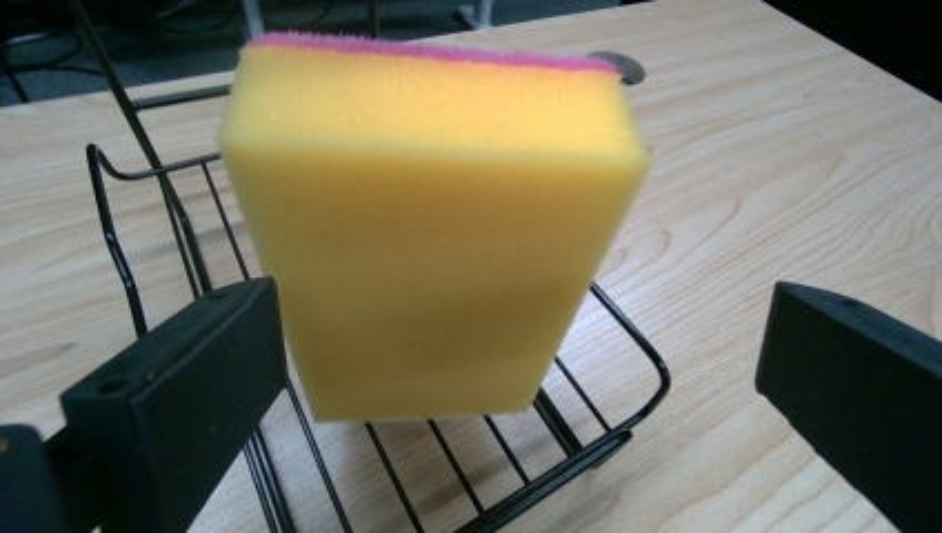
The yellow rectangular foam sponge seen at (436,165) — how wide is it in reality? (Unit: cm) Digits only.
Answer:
6.7
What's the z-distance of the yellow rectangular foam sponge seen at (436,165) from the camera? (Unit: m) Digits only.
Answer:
0.078
